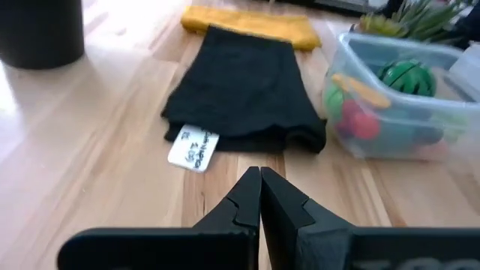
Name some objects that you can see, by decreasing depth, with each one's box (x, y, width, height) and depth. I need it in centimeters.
- yellow folded cloth: [182, 6, 139, 44]; 44.4 cm
- green succulent plant: [358, 0, 106, 44]; 32.8 cm
- black folded cloth: [161, 26, 165, 127]; 28.5 cm
- toy watermelon: [377, 60, 59, 37]; 24.3 cm
- black pot: [0, 0, 84, 69]; 23.9 cm
- red toy ball: [342, 99, 20, 20]; 22.5 cm
- red toy ball: [350, 112, 30, 28]; 21.9 cm
- clear plastic bin: [322, 33, 158, 127]; 21.0 cm

